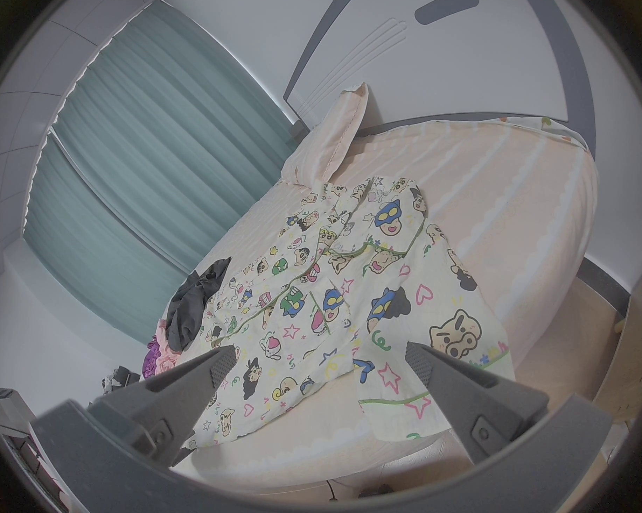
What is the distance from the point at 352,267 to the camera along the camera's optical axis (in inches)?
10.05

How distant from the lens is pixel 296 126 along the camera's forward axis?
1.291m

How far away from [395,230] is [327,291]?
0.417 ft

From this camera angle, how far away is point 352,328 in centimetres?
19.8

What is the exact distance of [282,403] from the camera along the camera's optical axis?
0.187m

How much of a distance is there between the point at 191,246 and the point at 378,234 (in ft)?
6.074

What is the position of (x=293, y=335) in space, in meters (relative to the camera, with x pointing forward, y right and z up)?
(0.244, -0.039, -0.113)

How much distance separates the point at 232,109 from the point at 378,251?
5.796 ft

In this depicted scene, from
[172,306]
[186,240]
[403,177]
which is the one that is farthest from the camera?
[186,240]

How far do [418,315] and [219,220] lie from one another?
177.0cm

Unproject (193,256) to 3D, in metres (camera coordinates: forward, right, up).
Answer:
(1.565, -1.266, -0.001)

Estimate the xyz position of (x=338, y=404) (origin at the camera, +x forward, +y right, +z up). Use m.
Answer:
(0.155, 0.019, -0.153)

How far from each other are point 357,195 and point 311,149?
1.117 ft

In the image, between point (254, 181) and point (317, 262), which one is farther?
point (254, 181)

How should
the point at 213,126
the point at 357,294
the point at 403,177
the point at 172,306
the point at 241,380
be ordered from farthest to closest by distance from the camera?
the point at 213,126 → the point at 172,306 → the point at 403,177 → the point at 241,380 → the point at 357,294

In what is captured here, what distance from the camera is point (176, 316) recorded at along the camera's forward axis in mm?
466

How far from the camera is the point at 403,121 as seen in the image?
0.468 meters

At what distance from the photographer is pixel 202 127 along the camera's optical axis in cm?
114.1

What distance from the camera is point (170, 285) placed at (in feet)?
5.137

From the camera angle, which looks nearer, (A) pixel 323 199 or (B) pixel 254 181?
(A) pixel 323 199

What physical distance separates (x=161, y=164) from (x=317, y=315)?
1.847 meters

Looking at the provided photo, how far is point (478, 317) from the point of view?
0.131 meters

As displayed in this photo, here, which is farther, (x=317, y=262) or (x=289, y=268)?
(x=289, y=268)
